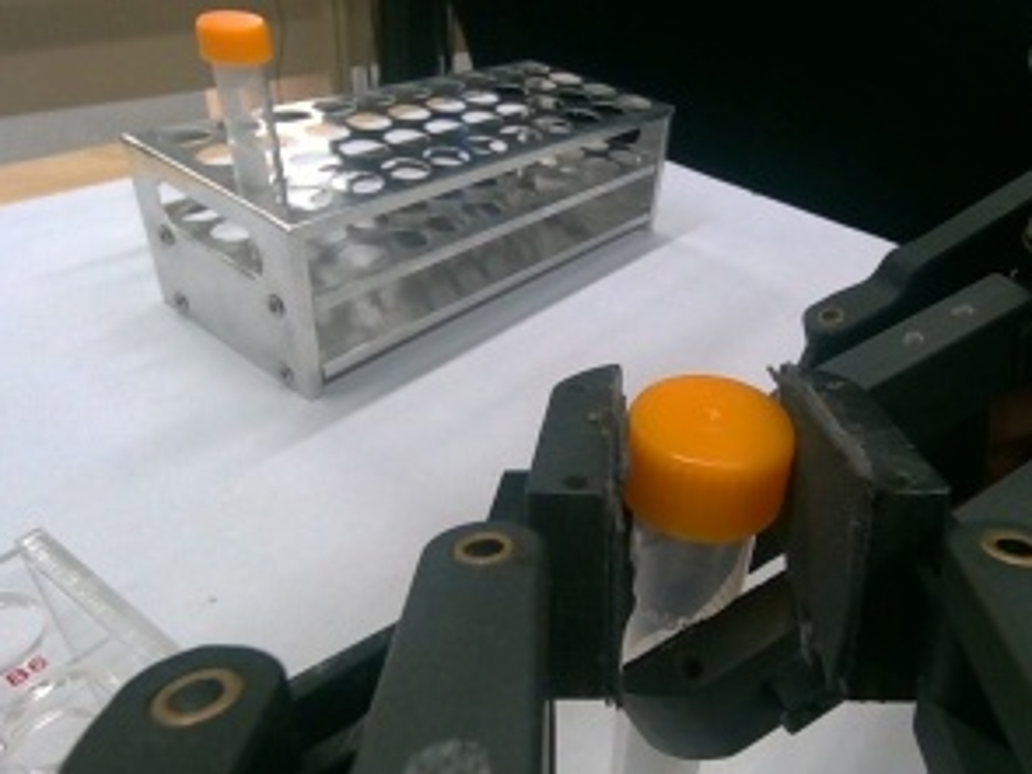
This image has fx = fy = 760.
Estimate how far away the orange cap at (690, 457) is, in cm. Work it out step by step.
Physical size ≈ 1.9 cm
Edge pixels: (632, 455), (789, 463)
Apparent size = sqrt((789 - 632)^2 + (463 - 455)^2) = 157 px
Depth = focal length * physical size / apparent size = 760 * 1.9 / 157 = 9.2 cm
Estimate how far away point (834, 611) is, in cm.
8.0
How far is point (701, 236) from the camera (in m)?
0.46
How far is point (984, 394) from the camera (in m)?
0.14
